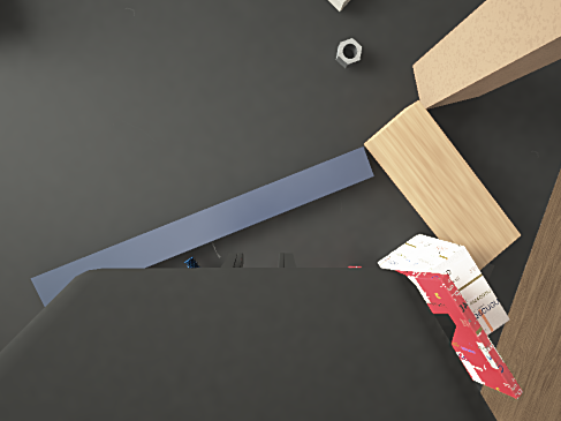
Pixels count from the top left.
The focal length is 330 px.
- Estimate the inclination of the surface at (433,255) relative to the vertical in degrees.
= 0
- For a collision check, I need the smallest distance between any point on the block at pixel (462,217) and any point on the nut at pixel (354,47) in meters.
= 0.05
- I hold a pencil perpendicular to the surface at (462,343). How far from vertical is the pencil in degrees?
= 72
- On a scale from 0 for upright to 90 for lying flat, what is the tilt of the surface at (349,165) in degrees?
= 90
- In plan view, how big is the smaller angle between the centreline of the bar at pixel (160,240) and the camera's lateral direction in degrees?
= 22
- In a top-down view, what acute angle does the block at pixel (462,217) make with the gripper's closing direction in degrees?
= 50
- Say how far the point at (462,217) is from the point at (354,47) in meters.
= 0.15
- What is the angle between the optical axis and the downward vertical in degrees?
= 4
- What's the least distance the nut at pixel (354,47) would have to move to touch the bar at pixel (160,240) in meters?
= 0.06
